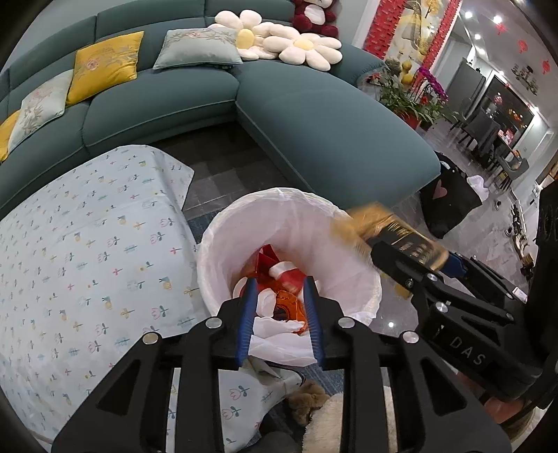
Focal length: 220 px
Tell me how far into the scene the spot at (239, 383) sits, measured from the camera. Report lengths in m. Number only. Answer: 0.192
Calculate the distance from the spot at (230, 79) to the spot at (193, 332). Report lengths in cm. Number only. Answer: 98.6
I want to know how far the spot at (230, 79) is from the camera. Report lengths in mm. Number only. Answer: 758
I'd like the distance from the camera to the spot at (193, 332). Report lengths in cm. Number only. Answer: 6.9
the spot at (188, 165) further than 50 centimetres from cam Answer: yes
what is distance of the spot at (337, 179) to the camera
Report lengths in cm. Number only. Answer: 53.1
